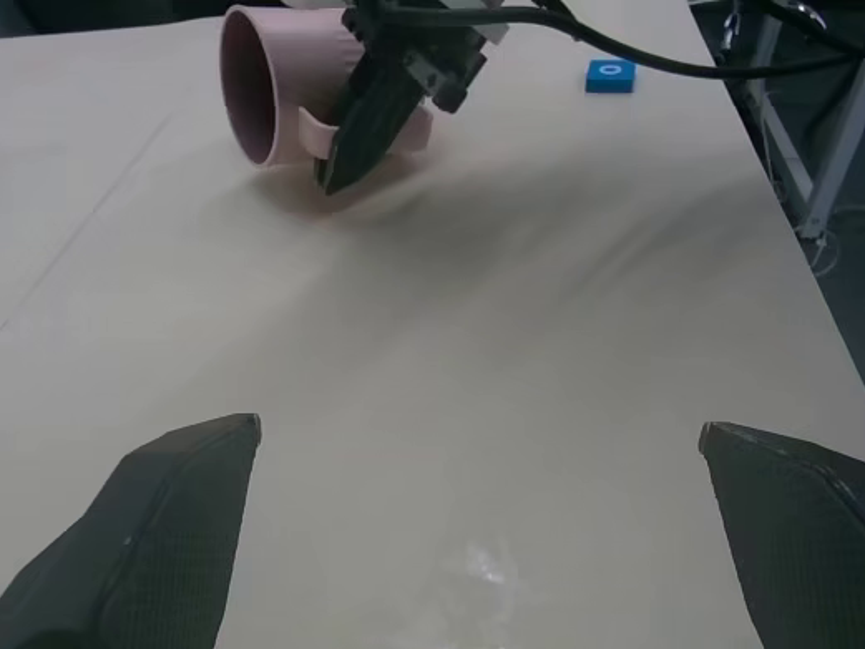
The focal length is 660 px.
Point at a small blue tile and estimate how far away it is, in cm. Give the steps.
Location: (610, 75)
Edges: (586, 76), (633, 76)
Apparent size = 633 - 586 = 47 px
Real size ≈ 3.1 cm
Depth = focal length · real size / apparent size = 660 · 3.1 / 47 = 43.5 cm
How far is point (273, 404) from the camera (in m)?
0.280
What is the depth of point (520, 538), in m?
0.222
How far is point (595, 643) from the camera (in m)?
0.196
